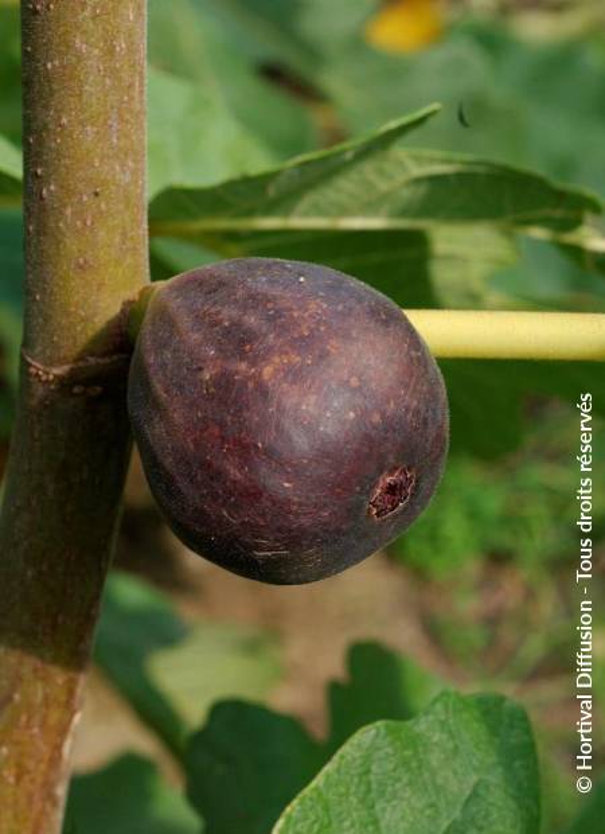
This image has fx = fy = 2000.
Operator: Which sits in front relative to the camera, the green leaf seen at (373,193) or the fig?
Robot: The fig.
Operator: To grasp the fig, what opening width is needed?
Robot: Approx. 50 mm.
